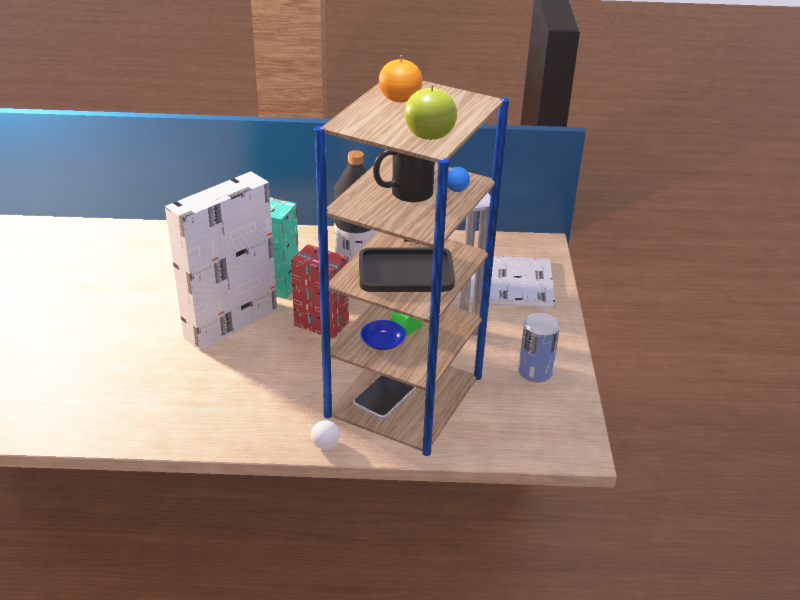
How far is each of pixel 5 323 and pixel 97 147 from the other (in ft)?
1.498

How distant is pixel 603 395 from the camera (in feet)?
9.837

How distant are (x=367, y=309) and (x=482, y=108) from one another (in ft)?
1.513

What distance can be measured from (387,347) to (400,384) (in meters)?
0.173

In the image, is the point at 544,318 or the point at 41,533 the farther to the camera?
the point at 41,533

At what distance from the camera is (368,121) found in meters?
1.421

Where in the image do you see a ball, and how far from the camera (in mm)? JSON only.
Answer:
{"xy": [458, 179], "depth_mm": 1515}

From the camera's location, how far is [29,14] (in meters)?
5.458

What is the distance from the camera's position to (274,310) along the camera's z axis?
1980 millimetres

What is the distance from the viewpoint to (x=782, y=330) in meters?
3.285

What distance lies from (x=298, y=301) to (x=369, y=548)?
88.6 centimetres

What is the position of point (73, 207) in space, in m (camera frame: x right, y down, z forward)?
(-0.759, -0.215, 2.240)

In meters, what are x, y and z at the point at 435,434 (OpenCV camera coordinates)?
(0.063, 0.237, 1.701)

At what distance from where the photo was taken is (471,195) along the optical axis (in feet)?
5.035

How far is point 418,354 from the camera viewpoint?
1.656m

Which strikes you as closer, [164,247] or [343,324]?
[343,324]

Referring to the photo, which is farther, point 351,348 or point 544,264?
point 544,264

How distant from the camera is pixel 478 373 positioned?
5.967 feet
